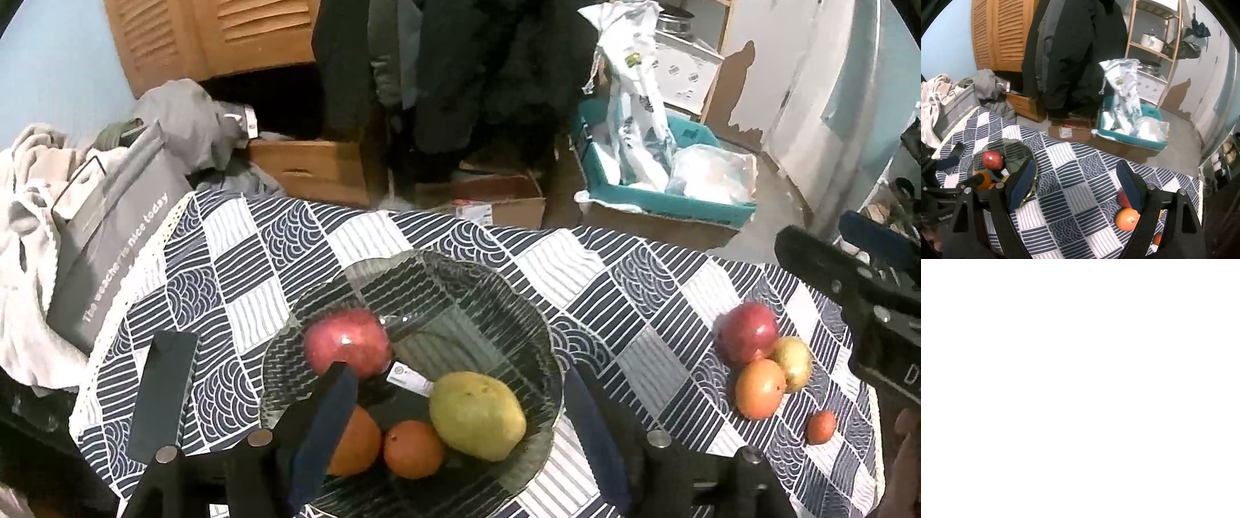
Of the table at x=1072, y=199 and the teal bin at x=1150, y=139, the more remote from the camera is the teal bin.
The surface at x=1088, y=229 appears at a camera distance of 23.0 centimeters.
The depth at the surface at x=1121, y=137 is 49.0 centimeters.
The camera is separated from the surface at x=1046, y=191 by 28.0 centimeters.
